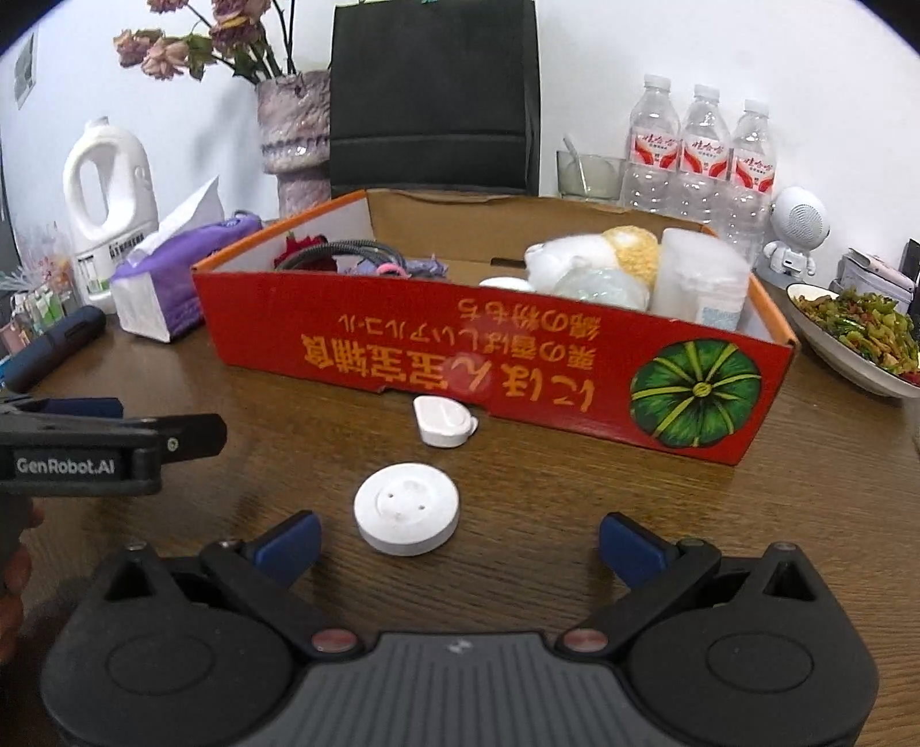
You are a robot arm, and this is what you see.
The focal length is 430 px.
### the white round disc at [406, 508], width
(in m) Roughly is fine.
~0.04 m

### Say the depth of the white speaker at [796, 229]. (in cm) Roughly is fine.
~36 cm

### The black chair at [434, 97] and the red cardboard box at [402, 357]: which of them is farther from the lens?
The black chair

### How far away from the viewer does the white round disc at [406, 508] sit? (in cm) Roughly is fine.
~16 cm

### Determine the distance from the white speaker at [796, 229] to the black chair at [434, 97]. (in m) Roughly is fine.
~0.45 m

